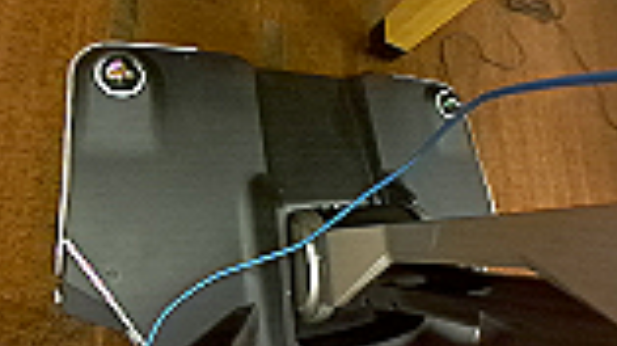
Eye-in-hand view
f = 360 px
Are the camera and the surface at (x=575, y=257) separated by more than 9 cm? yes
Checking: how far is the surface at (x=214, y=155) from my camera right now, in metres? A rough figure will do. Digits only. 0.45
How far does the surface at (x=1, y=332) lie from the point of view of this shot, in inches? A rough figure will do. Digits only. 22
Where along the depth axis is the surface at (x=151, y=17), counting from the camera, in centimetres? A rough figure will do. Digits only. 74
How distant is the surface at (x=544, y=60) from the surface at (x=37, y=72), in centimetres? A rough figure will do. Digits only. 157
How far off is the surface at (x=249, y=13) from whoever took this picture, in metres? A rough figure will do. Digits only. 0.84
